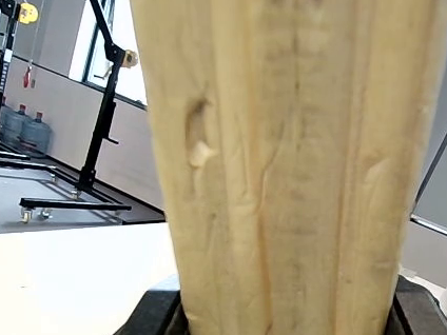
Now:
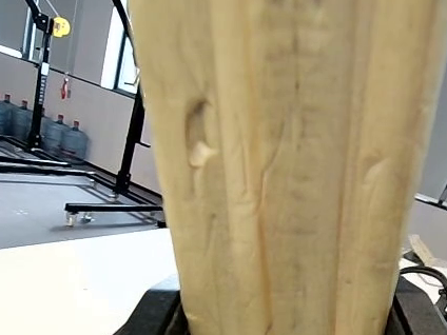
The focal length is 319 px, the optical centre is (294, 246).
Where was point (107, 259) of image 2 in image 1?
[56, 257]
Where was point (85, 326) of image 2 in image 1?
[24, 331]
